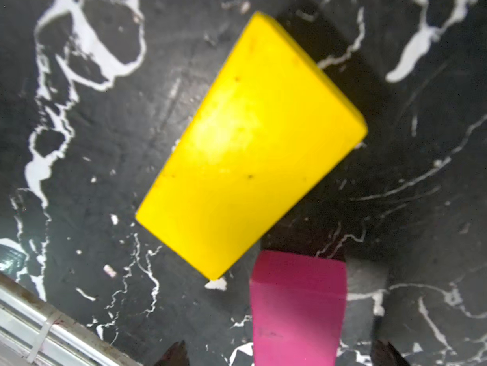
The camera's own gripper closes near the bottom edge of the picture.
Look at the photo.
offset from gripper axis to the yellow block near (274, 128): Left 2 mm, up 76 mm
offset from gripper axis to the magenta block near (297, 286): Right 4 mm, up 33 mm
